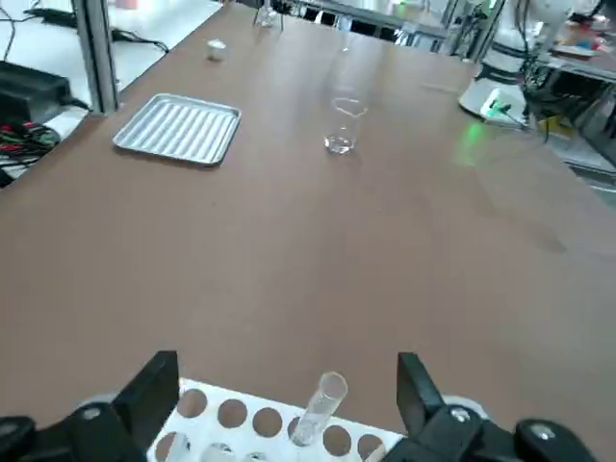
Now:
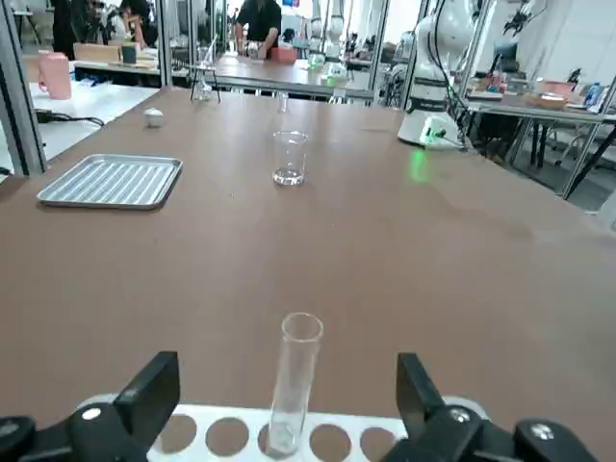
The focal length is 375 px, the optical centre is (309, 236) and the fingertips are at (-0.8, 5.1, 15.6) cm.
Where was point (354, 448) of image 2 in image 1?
[352, 448]
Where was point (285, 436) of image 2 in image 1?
[310, 430]
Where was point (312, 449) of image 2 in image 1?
[324, 442]
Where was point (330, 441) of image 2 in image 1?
[338, 438]
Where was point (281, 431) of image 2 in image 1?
[308, 427]
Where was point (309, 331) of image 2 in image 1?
[338, 392]
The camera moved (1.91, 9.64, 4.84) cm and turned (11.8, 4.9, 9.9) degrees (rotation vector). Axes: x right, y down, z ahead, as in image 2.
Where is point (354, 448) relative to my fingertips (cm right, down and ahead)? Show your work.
Same point in image 1: (352, 448)
Lens distortion: small
Corrected for the turn = (352, 448) rotated by (-11.8, -4.9, -9.9) degrees = (372, 551)
Disparity in y = 551 - 448 = 103 px
Pixels from centre = 551 - 236 = 315 px
Depth = (focal length · move down - pixels from centre · move ahead) / disparity = (375 · 9.64 - 315 · 4.84) / 103 = (3615 - 1524.6) / 103 = 2090.4 / 103 = 20.3 cm
Right of the camera = (x - centre x) · depth / focal length = (354 - 309) · 20.3 / 375 = 2.4 cm
Down from the camera = (y - centre y) · depth / focal length = (448 - 236) · 20.3 / 375 = 11.5 cm
From the fingertips = (right, down, depth) - fingertips = (2.4, 11.5, 20.3) - (-0.8, 5.1, 15.6) = (3.2, 6.4, 4.7) cm
If I closed now, would that point be between the fingertips? no
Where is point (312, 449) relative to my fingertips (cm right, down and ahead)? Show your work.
Same point in image 1: (324, 442)
Lens distortion: small
Corrected for the turn = (324, 442) rotated by (-11.8, -4.9, -9.9) degrees = (340, 552)
Disparity in y = 552 - 449 = 103 px
Pixels from centre = 552 - 236 = 316 px
Depth = (focal length · move down - pixels from centre · move ahead) / disparity = (375 · 9.64 - 316 · 4.84) / 103 = (3615 - 1529.44) / 103 = 2085.56 / 103 = 20.2 cm
Right of the camera = (x - centre x) · depth / focal length = (312 - 309) · 20.2 / 375 = 0.2 cm
Down from the camera = (y - centre y) · depth / focal length = (449 - 236) · 20.2 / 375 = 11.5 cm
From the fingertips = (right, down, depth) - fingertips = (0.2, 11.5, 20.2) - (-0.8, 5.1, 15.6) = (1.0, 6.4, 4.6) cm
If I closed now, would that point be between the fingertips? no
